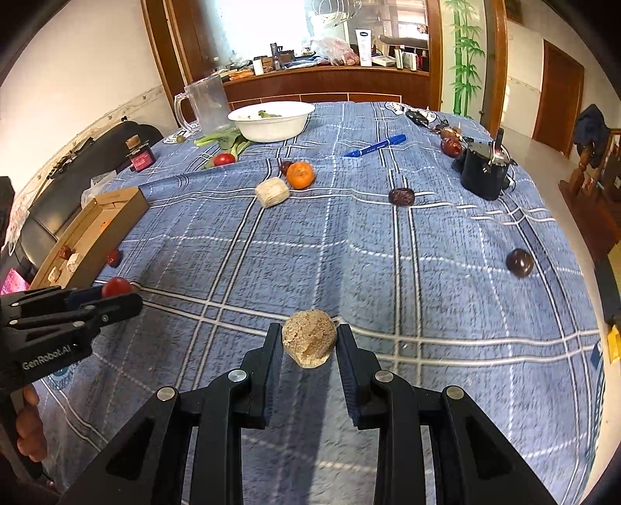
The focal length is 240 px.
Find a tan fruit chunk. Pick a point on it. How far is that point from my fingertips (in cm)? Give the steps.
Where the fingertips would meet: pixel (308, 333), depth ≈ 12.9 cm
Tan fruit chunk: pixel (309, 342), depth ≈ 10.8 cm
Ahead = object depth − fingertip depth = 10.8 − 12.9 = -2.1 cm
Right of the fingertips ≈ 0.0 cm
Down from the fingertips ≈ -0.2 cm
Distance = √(ahead² + right² + down²) = √((-2.1)² + 0.0² + (-0.2)²) = 2.1 cm
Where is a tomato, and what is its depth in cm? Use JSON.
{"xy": [224, 159], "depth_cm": 31.1}
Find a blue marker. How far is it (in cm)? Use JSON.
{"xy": [375, 146], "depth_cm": 31.0}
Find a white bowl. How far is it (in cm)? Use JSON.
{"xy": [271, 121], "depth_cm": 31.2}
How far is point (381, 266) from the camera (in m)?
0.18
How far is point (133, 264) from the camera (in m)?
0.23
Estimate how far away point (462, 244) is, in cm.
18.2
